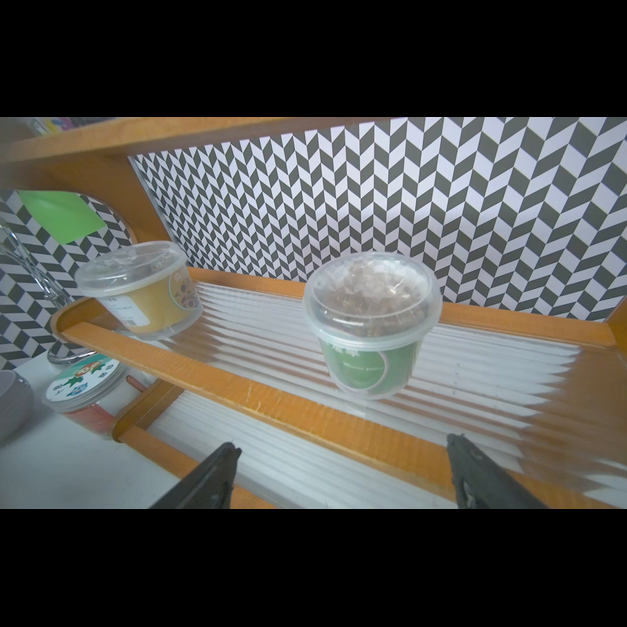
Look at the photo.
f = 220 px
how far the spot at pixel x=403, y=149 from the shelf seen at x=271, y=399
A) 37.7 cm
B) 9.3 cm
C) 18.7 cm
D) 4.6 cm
A

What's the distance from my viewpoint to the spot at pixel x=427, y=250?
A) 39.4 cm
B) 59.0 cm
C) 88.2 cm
A

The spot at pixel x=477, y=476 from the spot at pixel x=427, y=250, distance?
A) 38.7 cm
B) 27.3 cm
A

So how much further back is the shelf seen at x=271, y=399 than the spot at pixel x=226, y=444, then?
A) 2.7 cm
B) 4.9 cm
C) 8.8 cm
B

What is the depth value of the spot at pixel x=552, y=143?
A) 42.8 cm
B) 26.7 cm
B

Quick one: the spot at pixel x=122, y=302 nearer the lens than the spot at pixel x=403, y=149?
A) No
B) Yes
B

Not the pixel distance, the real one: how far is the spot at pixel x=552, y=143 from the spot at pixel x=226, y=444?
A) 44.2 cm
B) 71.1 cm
A

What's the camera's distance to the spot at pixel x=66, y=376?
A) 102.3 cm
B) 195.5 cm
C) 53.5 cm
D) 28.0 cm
D

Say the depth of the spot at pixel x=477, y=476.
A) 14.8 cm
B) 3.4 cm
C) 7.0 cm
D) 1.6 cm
C

